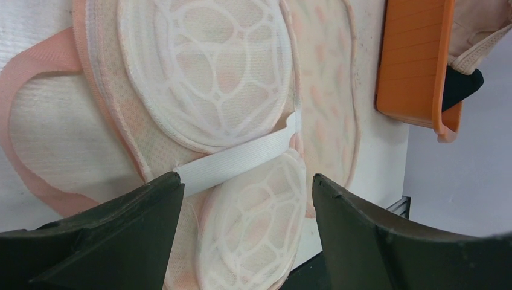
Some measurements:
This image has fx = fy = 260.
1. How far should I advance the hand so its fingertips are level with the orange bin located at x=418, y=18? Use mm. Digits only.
339
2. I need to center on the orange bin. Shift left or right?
right
